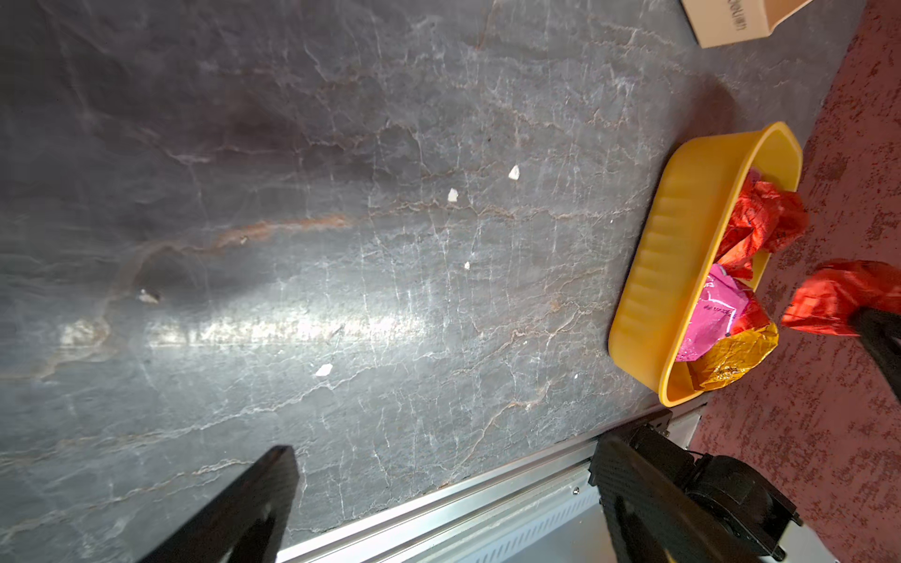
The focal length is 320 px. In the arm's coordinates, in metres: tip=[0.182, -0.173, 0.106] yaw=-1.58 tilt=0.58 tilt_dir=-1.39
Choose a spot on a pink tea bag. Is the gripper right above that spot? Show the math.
Pink tea bag: pixel (721, 306)
Going straight down, the gripper lands at: (350, 322)
Error right in the image ≈ 0.284 m
Error up in the image ≈ -0.034 m (measured parallel to the ground, though from here the point appears above the landing spot)
Image right, in the arm's axes = (cos(yaw), sin(yaw)) = (cos(-1.58), sin(-1.58)) = (-0.009, -1.000)
Image up, in the arm's axes = (-sin(yaw), cos(yaw)) = (1.000, -0.009)
Move = error right · image right + error up · image up = 0.284 · (-0.009, -1.000) + (-0.034) · (1.000, -0.009) = (-0.037, -0.284) m
Goal = tip + move = (0.182, -0.173) + (-0.037, -0.284) = (0.145, -0.457) m
Distance to move = √((-0.037)² + (-0.284)²) = 0.286 m
Lined up (within 0.02 m)? 0.286 ≥ 0.02, so no
